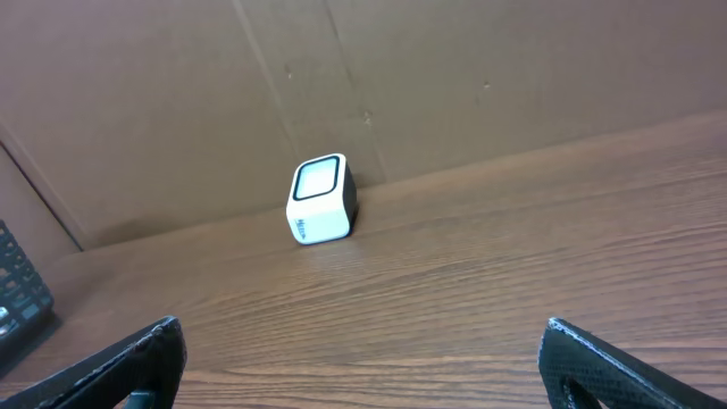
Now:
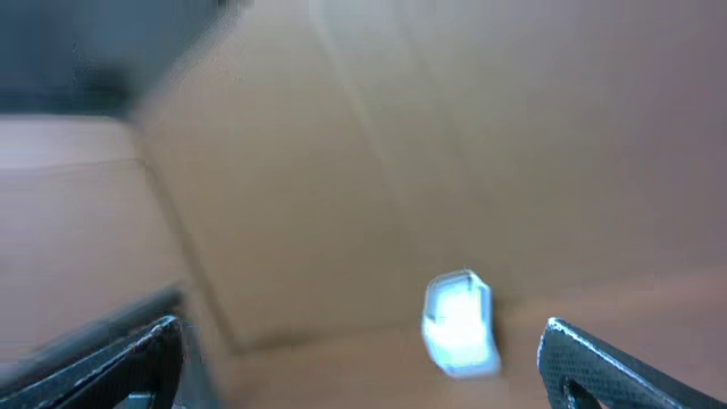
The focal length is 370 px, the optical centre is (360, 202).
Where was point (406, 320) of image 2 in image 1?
[269, 203]
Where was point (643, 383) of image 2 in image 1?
on the gripper
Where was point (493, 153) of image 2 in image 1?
[367, 23]
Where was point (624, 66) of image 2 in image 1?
out of view
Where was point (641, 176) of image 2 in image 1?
[498, 62]
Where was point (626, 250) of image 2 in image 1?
[476, 134]
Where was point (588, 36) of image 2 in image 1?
out of view
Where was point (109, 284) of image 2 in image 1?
out of view
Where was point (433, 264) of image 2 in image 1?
[299, 144]
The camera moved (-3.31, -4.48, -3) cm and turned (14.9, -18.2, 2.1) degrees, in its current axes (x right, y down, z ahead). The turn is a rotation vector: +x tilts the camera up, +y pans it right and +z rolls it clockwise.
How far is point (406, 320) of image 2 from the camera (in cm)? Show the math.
In image 1: (269, 203)
Lens distortion: small
Corrected for the turn = (269, 203) rotated by (-14.9, 18.2, -2.1) degrees = (390, 302)
Parallax in y = 302 - 320 = -18 px
Pixels from centre = 302 - 202 = 100 px
Depth = (focal length × move down - pixels from centre × move ahead) / parallax = (370 × (-4.48) - 100 × (-3)) / (-18) = (-1657.6 - (-300)) / (-18) = -1357.6 / (-18) = 75.4 cm
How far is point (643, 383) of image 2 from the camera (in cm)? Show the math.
In image 1: it moves with the camera, so can't triangulate
Estimated depth ≈ 6.2 cm
